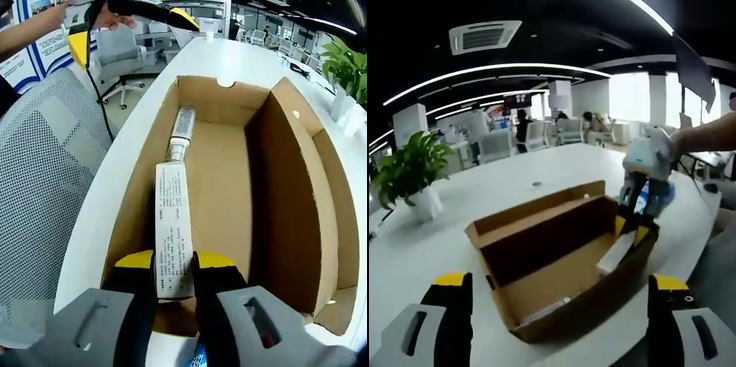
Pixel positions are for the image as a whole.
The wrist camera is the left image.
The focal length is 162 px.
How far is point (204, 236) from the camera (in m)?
0.176
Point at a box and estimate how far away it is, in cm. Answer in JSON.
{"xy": [285, 191], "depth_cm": 14.8}
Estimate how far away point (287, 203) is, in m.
0.141
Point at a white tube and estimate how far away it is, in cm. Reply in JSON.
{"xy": [182, 126], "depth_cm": 23.0}
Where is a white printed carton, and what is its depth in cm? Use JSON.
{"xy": [173, 222], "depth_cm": 12.3}
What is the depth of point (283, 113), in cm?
16.1
